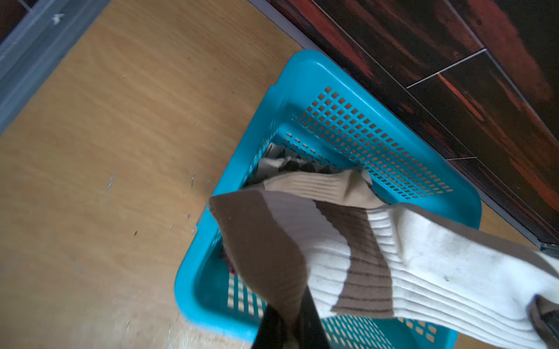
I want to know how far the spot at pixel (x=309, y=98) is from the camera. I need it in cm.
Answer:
approx. 24.8 centimeters
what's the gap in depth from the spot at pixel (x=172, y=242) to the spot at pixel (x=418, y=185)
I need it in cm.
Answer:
approx. 7.5 centimeters
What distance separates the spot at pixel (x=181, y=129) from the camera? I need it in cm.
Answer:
approx. 25.4 centimeters
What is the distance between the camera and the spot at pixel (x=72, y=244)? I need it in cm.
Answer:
approx. 20.9 centimeters
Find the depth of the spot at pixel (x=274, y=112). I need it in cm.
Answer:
approx. 18.9 centimeters
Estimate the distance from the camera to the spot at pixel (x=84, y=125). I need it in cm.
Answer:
approx. 22.0 centimeters
